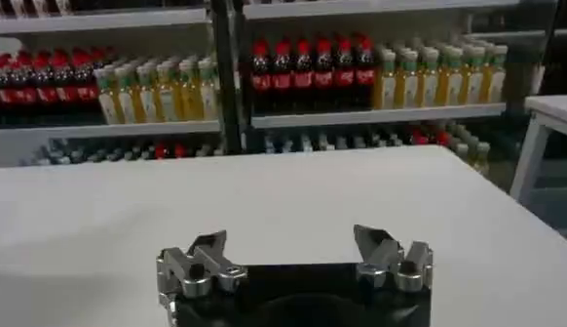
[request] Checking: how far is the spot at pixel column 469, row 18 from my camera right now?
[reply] Its depth is about 132.2 centimetres.
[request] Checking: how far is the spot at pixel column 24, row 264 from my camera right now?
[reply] Its depth is about 39.0 centimetres.
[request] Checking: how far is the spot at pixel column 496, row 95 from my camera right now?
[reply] Its depth is about 110.7 centimetres.
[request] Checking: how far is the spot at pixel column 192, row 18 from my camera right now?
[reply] Its depth is about 102.9 centimetres.
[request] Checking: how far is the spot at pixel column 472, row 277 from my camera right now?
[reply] Its depth is about 33.7 centimetres.
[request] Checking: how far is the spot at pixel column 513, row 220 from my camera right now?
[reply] Its depth is about 42.6 centimetres.
